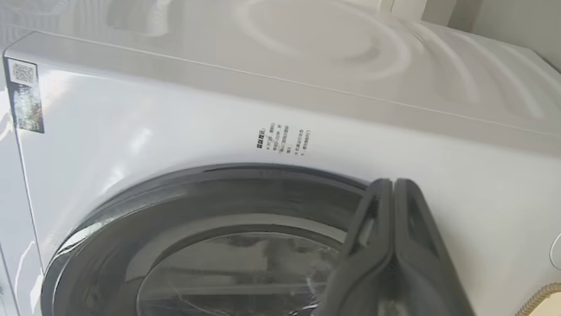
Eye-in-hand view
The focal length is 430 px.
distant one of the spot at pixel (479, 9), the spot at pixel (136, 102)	the spot at pixel (479, 9)
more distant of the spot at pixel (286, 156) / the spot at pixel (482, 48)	the spot at pixel (482, 48)
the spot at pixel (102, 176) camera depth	45.1 cm
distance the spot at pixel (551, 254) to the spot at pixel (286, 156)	35.2 cm
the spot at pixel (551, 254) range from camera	47.0 cm
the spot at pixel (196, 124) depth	41.2 cm
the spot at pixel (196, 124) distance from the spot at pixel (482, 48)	55.7 cm
